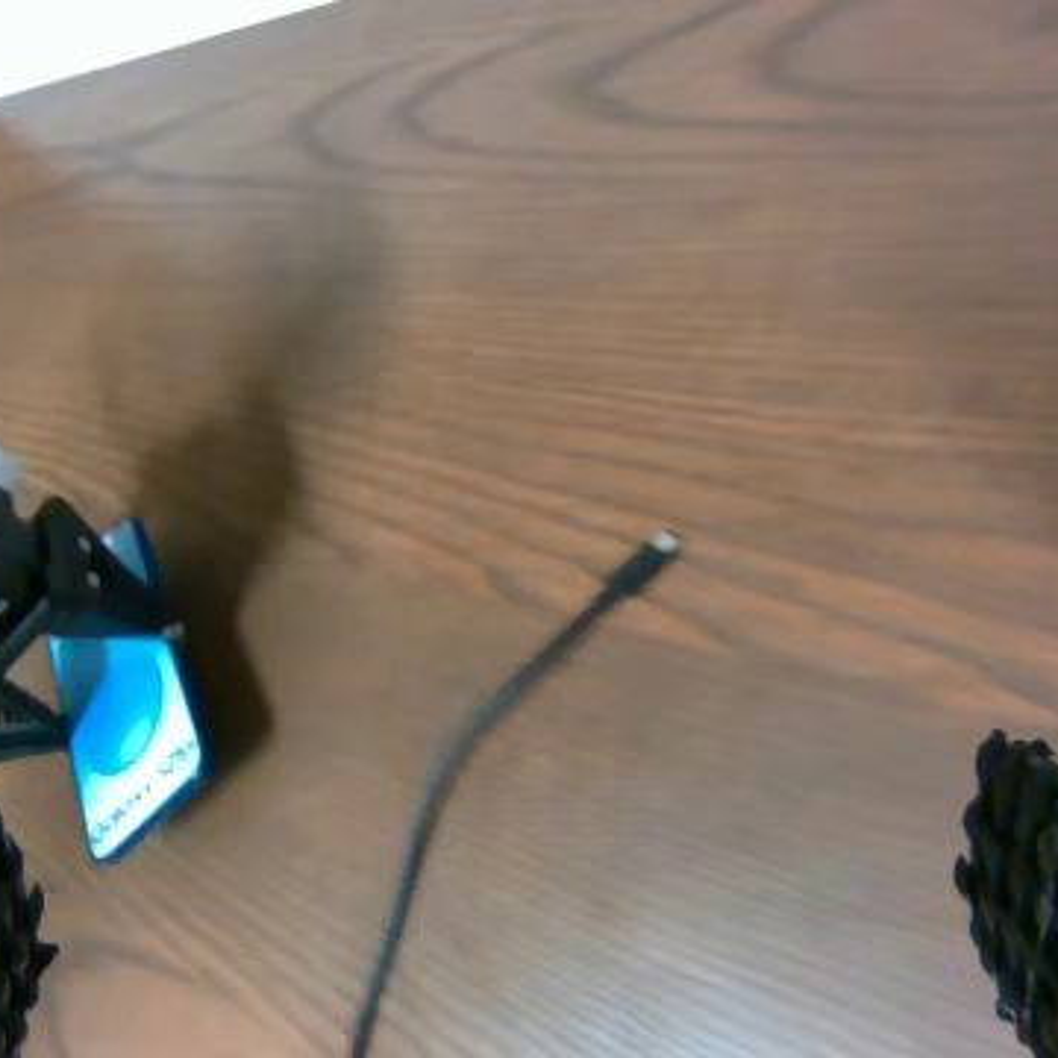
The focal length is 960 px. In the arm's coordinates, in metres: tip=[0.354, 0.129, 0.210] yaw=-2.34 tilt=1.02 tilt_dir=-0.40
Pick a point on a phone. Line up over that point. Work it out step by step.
Phone: at (124, 680)
Spot straight below the gripper: (873, 975)
Offset right in the image ≈ -0.288 m
Offset up in the image ≈ 0.125 m
Image right, in the arm's axes = (cos(yaw), sin(yaw)) = (cos(-2.34), sin(-2.34)) = (-0.696, -0.718)
Image up, in the arm's axes = (-sin(yaw), cos(yaw)) = (0.718, -0.696)
Move = offset right × image right + offset up × image up = -0.288 × (-0.696, -0.718) + 0.125 × (0.718, -0.696) = (0.290, 0.120) m
Goal = tip + move = (0.354, 0.129) + (0.290, 0.120) = (0.644, 0.249) m
Distance to move = √(0.290² + 0.120²) = 0.314 m
Lined up already (within 0.02 m)? 0.314 ≥ 0.02, so no
